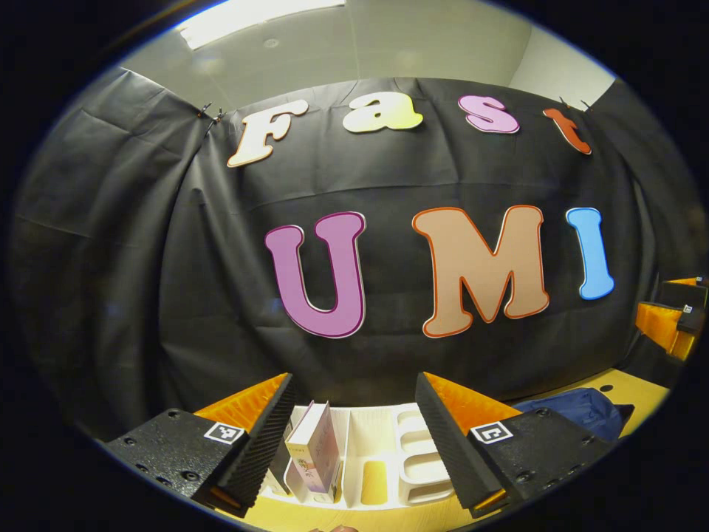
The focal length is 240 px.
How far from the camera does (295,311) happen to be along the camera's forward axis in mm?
572

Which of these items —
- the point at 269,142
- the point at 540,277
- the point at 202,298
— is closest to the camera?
the point at 540,277

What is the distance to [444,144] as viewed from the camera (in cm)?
50.2

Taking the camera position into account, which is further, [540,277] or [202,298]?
[202,298]

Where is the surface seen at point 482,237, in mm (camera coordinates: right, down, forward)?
(285, -73, 468)

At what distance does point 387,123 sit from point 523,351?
79.4 centimetres

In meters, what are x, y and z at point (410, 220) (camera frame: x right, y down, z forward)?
(0.124, -0.115, 0.506)

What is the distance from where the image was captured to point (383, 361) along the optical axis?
1.680ft

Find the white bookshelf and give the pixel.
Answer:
(394,458)

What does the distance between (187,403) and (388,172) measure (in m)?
0.92

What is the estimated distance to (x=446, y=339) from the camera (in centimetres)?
48.1

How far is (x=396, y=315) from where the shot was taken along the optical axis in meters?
0.50

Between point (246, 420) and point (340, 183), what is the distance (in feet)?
1.94

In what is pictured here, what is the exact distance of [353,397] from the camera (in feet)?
1.78

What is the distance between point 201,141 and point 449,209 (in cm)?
102.9

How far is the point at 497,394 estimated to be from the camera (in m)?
0.46

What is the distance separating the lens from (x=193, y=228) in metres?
0.60

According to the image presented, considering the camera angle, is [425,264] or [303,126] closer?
[425,264]
